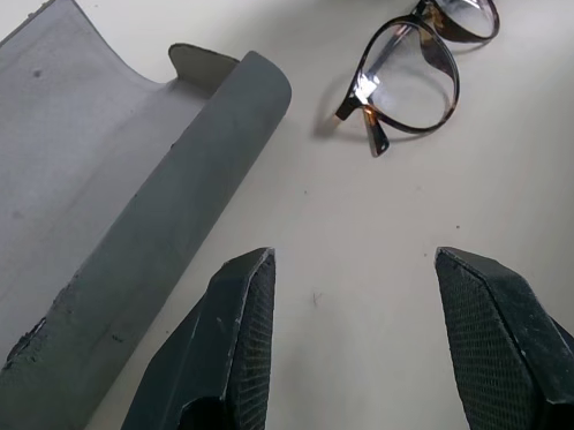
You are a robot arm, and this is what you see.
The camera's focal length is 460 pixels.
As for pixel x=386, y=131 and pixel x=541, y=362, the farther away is pixel x=386, y=131.
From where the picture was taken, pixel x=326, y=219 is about 165 mm away.
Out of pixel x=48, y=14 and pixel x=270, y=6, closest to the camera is pixel x=48, y=14.
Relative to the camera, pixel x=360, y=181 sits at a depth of 173 mm.
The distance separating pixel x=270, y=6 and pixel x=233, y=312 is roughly 215 mm.
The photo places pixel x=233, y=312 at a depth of 72 mm.
